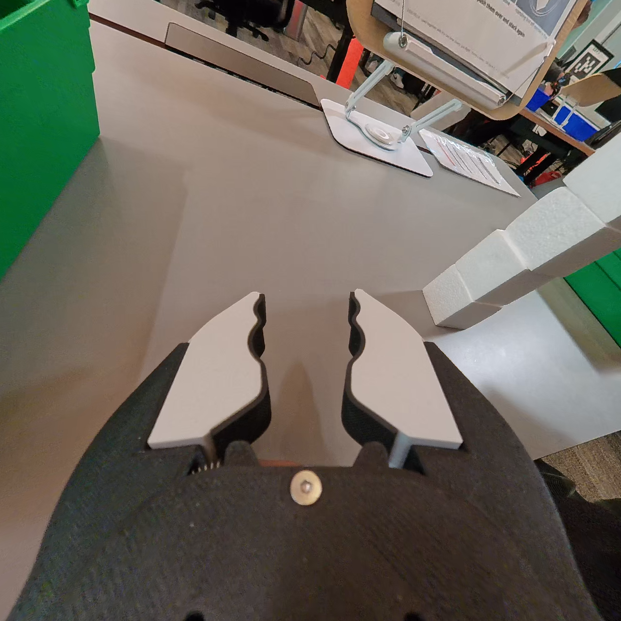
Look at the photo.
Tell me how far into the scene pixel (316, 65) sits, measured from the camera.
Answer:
Pixel (316, 65) sits about 2939 millimeters away.
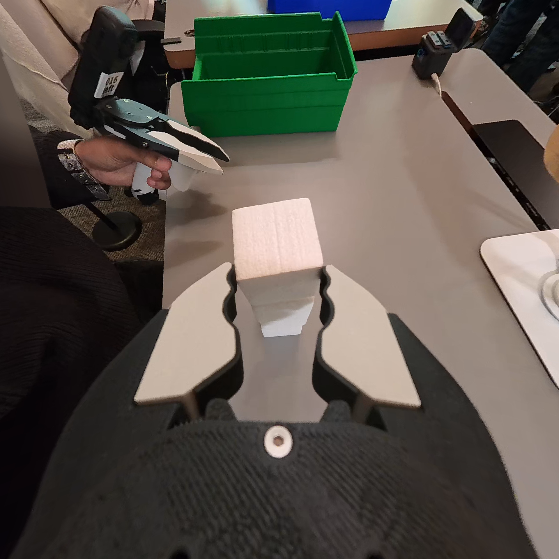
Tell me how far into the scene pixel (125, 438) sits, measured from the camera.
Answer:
Pixel (125, 438) sits about 54 millimeters away.
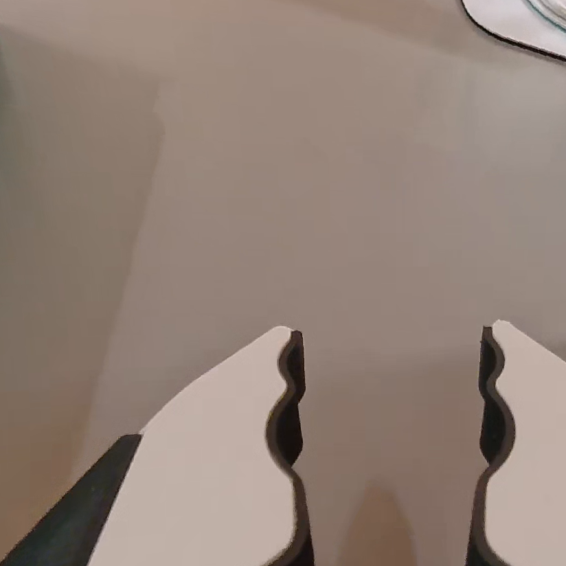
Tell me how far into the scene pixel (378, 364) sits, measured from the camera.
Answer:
Pixel (378, 364) sits about 224 millimeters away.
